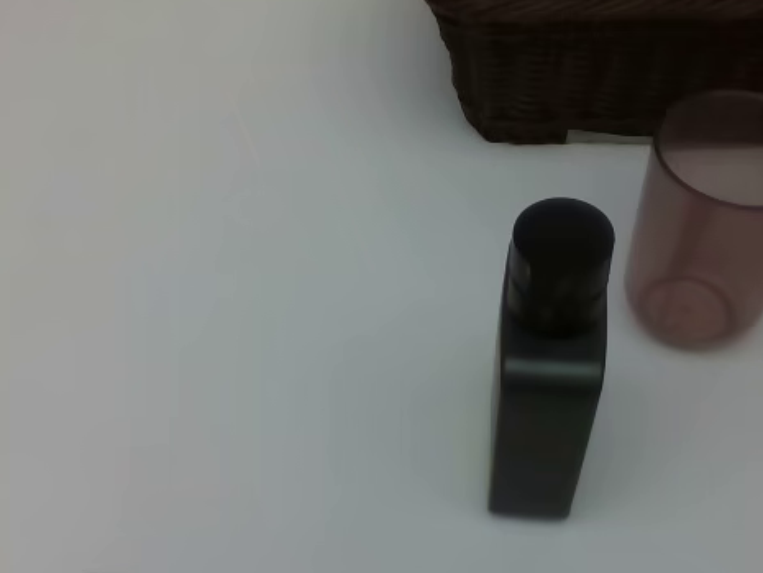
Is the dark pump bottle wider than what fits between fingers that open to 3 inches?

No.

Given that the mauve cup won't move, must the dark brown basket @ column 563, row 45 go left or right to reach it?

Right.

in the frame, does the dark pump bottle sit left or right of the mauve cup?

Left.

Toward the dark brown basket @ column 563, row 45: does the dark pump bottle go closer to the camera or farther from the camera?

Farther.

